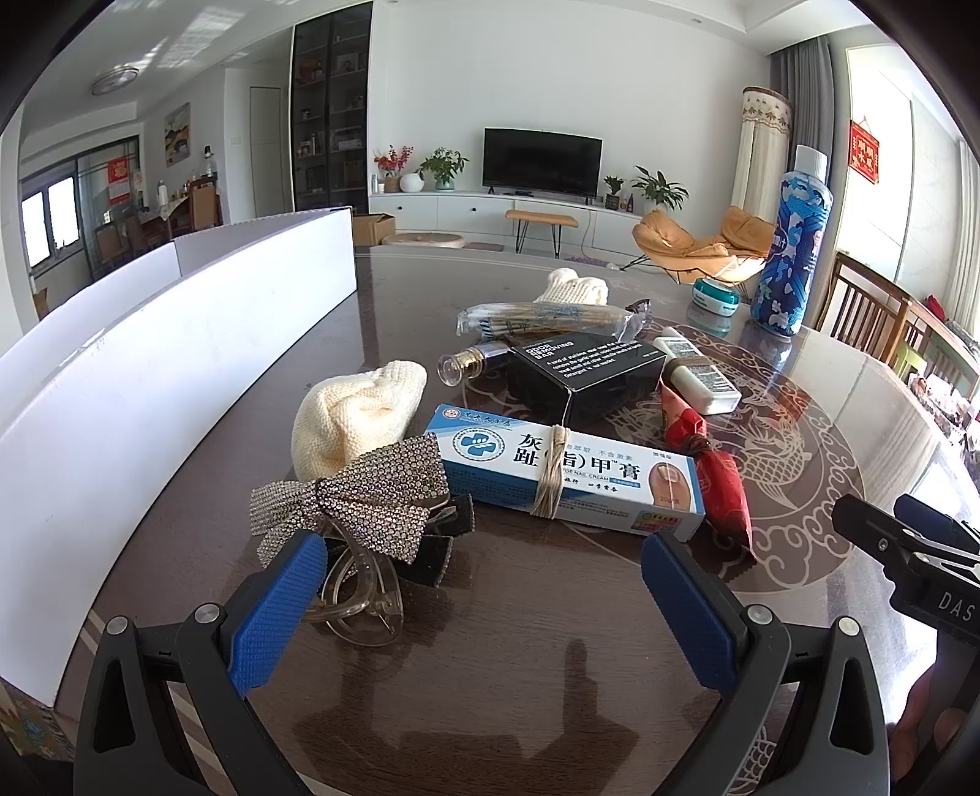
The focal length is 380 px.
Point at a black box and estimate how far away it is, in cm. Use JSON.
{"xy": [584, 373], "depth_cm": 20.3}
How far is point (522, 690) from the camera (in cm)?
11.4
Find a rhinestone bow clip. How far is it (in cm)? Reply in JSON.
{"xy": [355, 496], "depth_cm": 12.0}
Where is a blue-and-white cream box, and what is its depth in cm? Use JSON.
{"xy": [571, 471], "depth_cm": 17.3}
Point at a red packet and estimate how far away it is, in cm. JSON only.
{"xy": [713, 465], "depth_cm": 16.8}
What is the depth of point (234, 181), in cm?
279.8
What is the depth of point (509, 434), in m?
0.188
